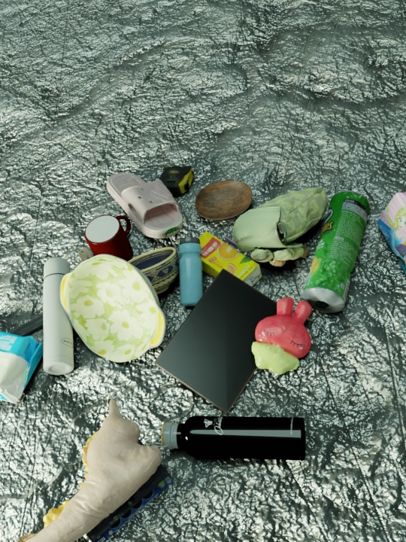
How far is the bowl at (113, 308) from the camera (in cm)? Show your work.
Edge pixels: (88, 259), (138, 357)
Actual span across the line of sight: about 19.1 cm
Span in the image = sqrt((138 - 88)^2 + (357 - 259)^2) = 110 px
Focal length: about 690 px
Depth = focal length * actual span / span in the image = 690 * 19.1 / 110 = 119.8 cm
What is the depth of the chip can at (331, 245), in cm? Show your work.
Edge pixels: (356, 192), (319, 311)
Actual span across the line of sight: about 21.2 cm
Span in the image = sqrt((356 - 319)^2 + (311 - 192)^2) = 125 px
Depth = focal length * actual span / span in the image = 690 * 21.2 / 125 = 117.0 cm
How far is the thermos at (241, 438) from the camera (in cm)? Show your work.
Edge pixels: (160, 437), (306, 439)
Actual span across the line of sight: about 21.7 cm
Span in the image = sqrt((306 - 160)^2 + (439 - 437)^2) = 146 px
Depth = focal length * actual span / span in the image = 690 * 21.7 / 146 = 102.6 cm
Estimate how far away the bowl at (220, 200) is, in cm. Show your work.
Edge pixels: (195, 200), (251, 200)
Actual span across the line of sight: about 11.0 cm
Span in the image = 251 - 195 = 56 px
Depth = focal length * actual span / span in the image = 690 * 11.0 / 56 = 135.5 cm
